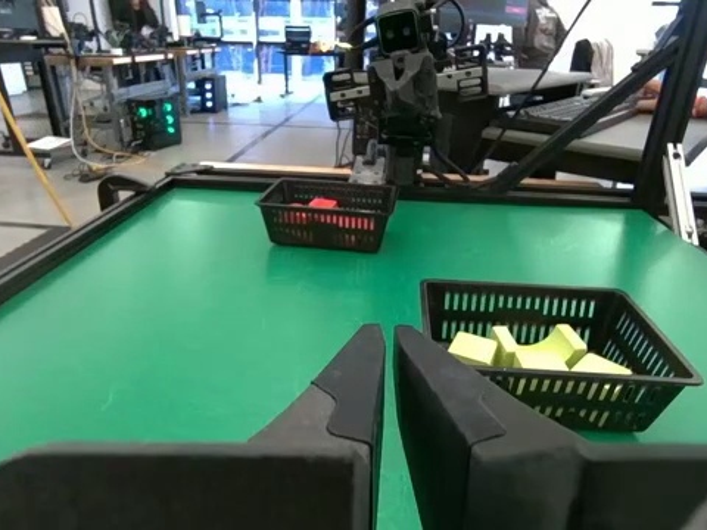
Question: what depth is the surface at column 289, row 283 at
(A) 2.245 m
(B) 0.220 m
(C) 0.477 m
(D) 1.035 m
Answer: C

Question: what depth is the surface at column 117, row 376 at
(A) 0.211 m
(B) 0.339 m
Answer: B

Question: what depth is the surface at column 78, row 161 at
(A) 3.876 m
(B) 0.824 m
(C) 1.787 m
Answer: A

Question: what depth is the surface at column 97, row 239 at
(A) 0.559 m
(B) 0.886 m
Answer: A

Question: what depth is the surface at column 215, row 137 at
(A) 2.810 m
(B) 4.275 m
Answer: B

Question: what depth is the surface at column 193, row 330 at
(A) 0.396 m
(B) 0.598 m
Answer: A

